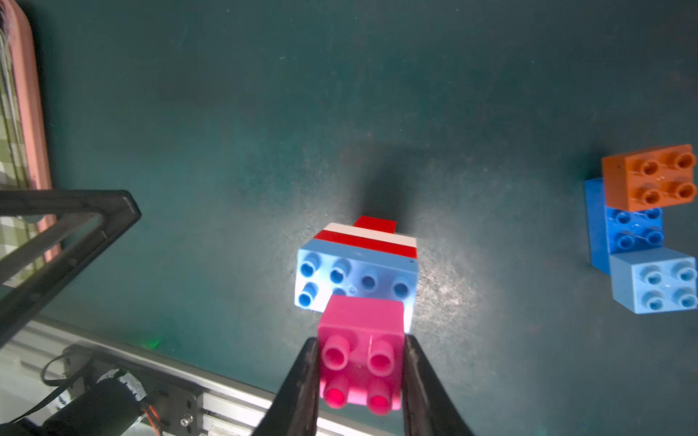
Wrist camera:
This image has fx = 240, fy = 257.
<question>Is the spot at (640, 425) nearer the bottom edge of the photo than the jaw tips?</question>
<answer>yes</answer>
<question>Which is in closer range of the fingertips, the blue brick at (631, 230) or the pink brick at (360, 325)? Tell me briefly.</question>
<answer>closer: the pink brick</answer>
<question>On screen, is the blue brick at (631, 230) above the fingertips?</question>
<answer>yes</answer>
